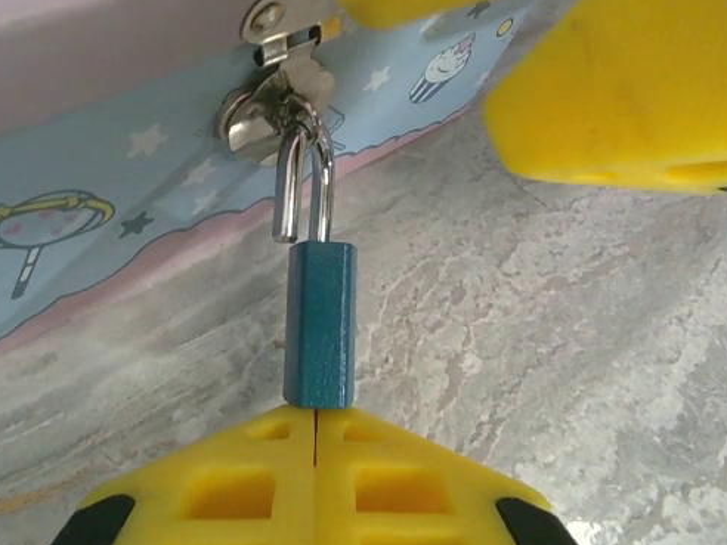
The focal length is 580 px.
Question: What lateral and vertical jog brings the TCP onto the line toward the padlock at <316, 324>?
Answer: right by 0.001 m, up by 0.018 m

Question: Tell me the along-axis distance from the gripper's tips to the hasp at <277, 111>.
Answer: 0.020 m

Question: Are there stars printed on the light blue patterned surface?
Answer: Yes, there are stars

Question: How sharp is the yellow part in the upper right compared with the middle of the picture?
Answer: The yellow part in the upper right looks softer and blurrier than the middle of the picture.

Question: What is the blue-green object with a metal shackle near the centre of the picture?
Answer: A padlock

